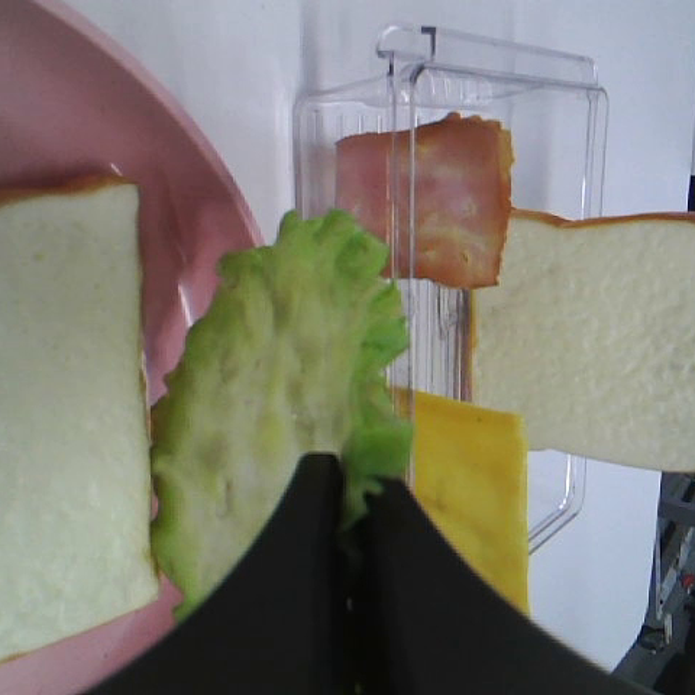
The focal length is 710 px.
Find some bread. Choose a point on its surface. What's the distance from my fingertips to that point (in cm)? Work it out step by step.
Where the fingertips would meet: at (340, 503), depth ≈ 12.1 cm
Bread: at (643, 339), depth ≈ 28.0 cm
Forward = object depth - fingertip depth = 28.0 - 12.1 = 15.9 cm
Right of the fingertips ≈ 11.8 cm
Down from the fingertips ≈ -2.2 cm
Straight-line distance = √(forward² + right² + down²) = √(15.9² + 11.8² + (-2.2)²) = 19.9 cm
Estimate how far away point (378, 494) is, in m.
0.10
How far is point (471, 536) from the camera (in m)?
0.21
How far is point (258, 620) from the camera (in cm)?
7.1
